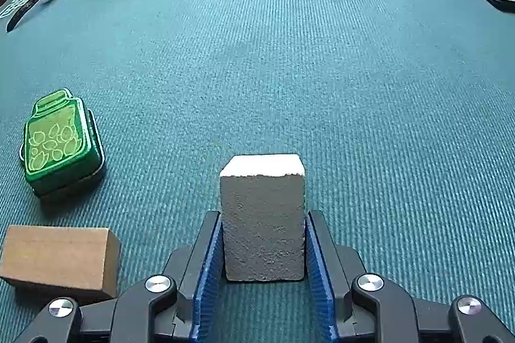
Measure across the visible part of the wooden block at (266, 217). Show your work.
Real span: about 2.9 cm
Edge pixels: (222, 218), (304, 217)
Span in the image = sqrt((304 - 222)^2 + (218 - 217)^2) = 82 px
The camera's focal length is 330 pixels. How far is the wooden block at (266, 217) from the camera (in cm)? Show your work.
Depth = focal length * real span / span in the image = 330 * 2.9 / 82 = 11.7 cm
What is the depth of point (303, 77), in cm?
19.3
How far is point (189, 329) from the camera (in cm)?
6.6
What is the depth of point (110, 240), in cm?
11.9
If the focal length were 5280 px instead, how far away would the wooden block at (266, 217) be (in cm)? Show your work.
Depth = focal length * real span / span in the image = 5280 * 2.9 / 82 = 186.7 cm
